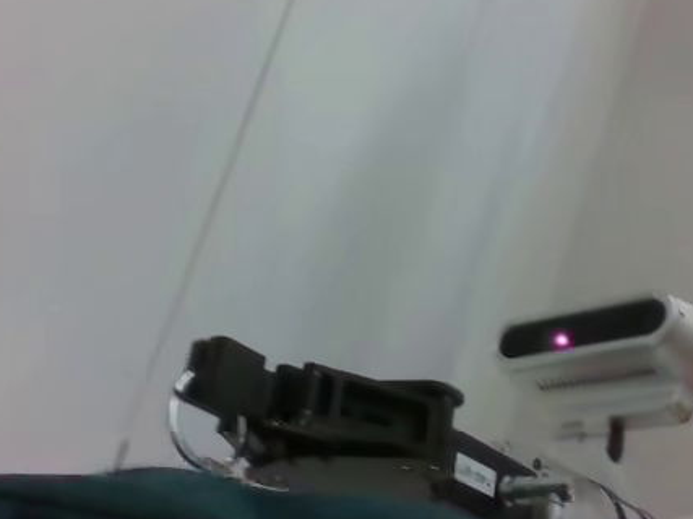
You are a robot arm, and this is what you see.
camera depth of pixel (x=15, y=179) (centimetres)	57.2
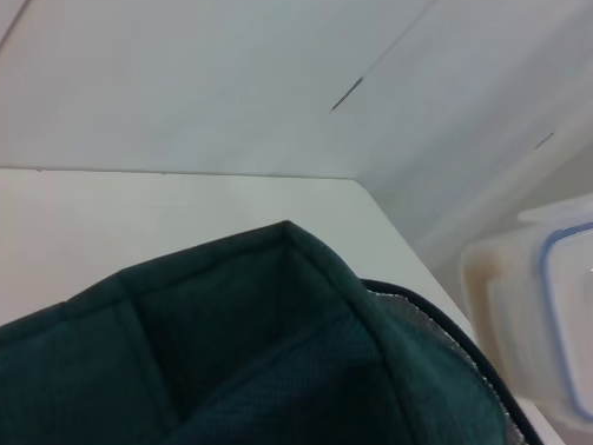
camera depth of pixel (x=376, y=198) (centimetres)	107.3
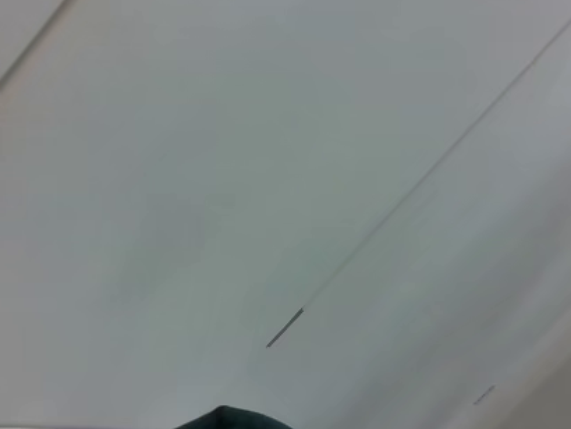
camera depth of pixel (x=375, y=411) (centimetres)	102.5
